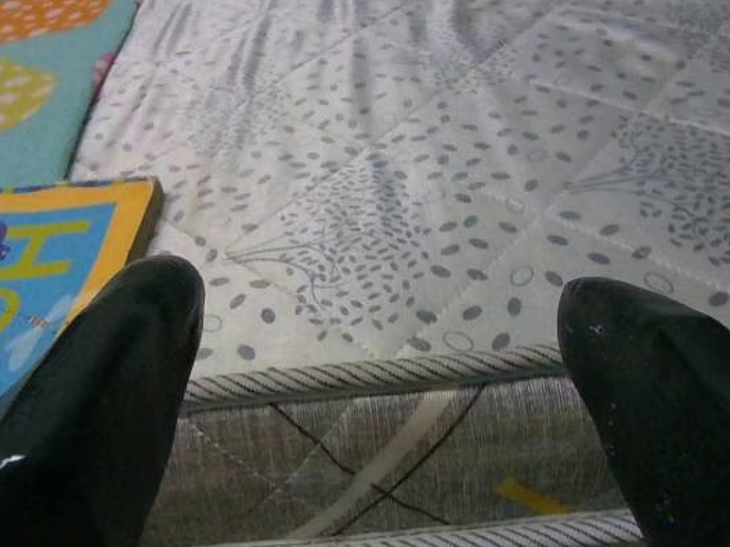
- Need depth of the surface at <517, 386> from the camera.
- 7.8 in
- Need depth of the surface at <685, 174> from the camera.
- 10.1 in
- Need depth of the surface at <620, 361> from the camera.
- 3.2 in
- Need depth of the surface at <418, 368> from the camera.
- 7.9 in
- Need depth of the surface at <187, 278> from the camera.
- 3.6 in
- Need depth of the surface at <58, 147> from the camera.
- 12.8 in
